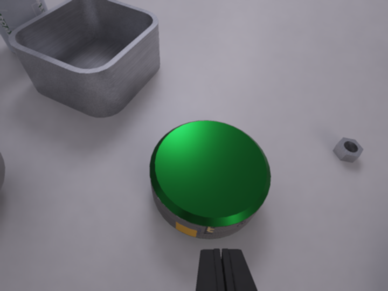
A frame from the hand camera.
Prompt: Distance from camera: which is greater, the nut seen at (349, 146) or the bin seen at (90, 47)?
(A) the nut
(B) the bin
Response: B

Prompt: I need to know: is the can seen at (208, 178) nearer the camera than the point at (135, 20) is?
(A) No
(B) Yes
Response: B

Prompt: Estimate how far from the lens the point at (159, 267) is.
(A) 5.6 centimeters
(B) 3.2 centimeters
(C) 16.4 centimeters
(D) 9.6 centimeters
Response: C

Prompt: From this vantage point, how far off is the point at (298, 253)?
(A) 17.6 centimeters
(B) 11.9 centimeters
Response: A

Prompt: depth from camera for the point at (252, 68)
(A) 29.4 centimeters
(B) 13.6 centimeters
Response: A

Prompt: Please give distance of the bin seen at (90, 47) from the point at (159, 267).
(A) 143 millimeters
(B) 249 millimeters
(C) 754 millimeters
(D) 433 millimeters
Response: B

